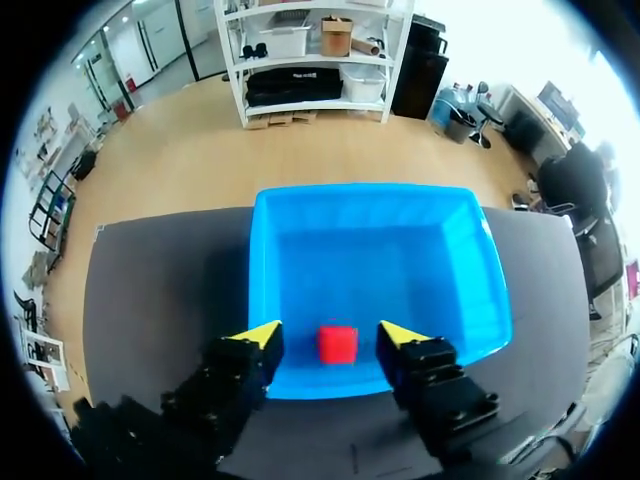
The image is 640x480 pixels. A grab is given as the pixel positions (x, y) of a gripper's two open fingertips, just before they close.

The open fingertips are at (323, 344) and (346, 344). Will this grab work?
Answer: No

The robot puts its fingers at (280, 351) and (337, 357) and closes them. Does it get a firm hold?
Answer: No

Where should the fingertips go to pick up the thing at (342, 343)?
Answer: [[305, 343], [363, 343]]

